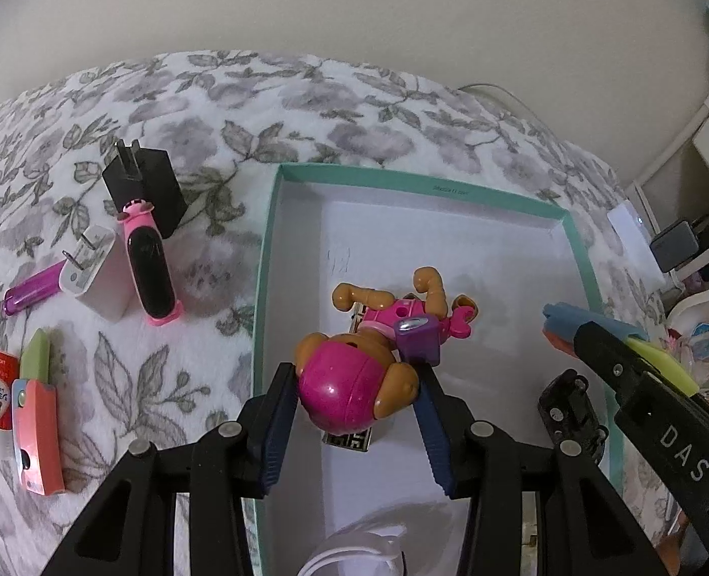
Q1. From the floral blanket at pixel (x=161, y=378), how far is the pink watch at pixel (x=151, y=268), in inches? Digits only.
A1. 2.4

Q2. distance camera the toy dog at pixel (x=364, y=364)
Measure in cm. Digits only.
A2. 10.1

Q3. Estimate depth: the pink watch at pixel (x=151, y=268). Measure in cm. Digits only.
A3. 12.0

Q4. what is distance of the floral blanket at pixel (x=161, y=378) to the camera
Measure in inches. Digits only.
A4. 5.5

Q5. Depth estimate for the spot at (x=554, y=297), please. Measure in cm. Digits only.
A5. 20.7

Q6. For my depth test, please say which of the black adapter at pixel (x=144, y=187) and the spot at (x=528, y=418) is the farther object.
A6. spot at (x=528, y=418)

